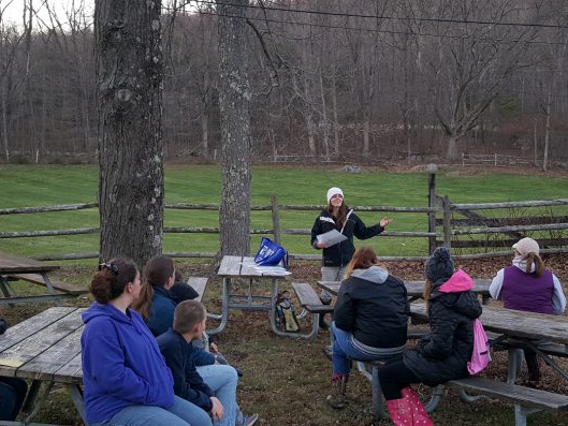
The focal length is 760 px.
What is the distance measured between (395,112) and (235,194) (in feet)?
165

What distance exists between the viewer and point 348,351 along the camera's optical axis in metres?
5.74

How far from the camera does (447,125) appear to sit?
2068 inches

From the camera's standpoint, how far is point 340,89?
60649mm

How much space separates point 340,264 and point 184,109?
51586 millimetres

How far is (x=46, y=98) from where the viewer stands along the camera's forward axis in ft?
193

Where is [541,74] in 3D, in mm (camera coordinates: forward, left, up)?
(58759, -20155, 10835)

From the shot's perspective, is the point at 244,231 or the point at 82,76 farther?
the point at 82,76

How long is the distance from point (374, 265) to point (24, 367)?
8.50 feet

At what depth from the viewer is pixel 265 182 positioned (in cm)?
4001

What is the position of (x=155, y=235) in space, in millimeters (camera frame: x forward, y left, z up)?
(6002, 1015, -178)

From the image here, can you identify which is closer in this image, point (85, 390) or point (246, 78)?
point (85, 390)

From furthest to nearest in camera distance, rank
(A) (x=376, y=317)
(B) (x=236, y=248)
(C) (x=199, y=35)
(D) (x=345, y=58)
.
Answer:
(D) (x=345, y=58), (C) (x=199, y=35), (B) (x=236, y=248), (A) (x=376, y=317)

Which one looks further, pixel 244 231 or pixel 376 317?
pixel 244 231

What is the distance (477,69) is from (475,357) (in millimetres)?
48291

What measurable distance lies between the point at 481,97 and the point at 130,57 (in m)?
50.9

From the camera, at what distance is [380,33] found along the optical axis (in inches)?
2232

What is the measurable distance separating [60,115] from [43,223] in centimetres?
3999

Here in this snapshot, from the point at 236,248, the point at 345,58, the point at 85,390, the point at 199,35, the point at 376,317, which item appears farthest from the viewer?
the point at 345,58

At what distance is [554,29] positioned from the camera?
5542 cm

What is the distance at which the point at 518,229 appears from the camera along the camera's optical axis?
13.7 m

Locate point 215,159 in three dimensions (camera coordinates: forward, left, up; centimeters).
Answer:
(5121, 463, 362)

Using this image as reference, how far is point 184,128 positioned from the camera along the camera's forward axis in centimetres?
5851
